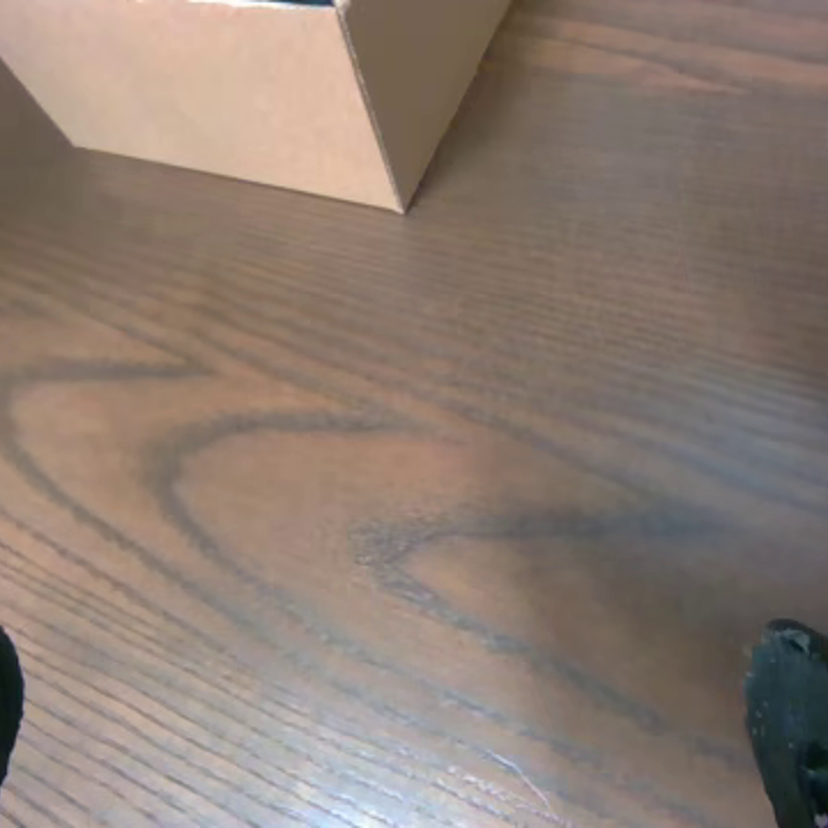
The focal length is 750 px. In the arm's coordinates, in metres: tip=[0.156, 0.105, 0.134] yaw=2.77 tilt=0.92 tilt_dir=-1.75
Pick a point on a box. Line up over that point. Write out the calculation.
Box: at (295, 93)
Spot straight below the gripper: (496, 743)
Gap right in the image ≈ -0.053 m
Gap up in the image ≈ 0.216 m
Image right, in the arm's axes = (cos(yaw), sin(yaw)) = (cos(2.77), sin(2.77)) = (-0.932, 0.363)
Image up, in the arm's axes = (-sin(yaw), cos(yaw)) = (-0.363, -0.932)
Move = gap right × image right + gap up × image up = -0.053 × (-0.932, 0.363) + 0.216 × (-0.363, -0.932) = (-0.029, -0.221) m
Target = tip + move = (0.156, 0.105) + (-0.029, -0.221) = (0.127, -0.116) m
Distance to move = √((-0.029)² + (-0.221)²) = 0.223 m
Lined up already (within 0.02 m)? 0.223 ≥ 0.02, so no
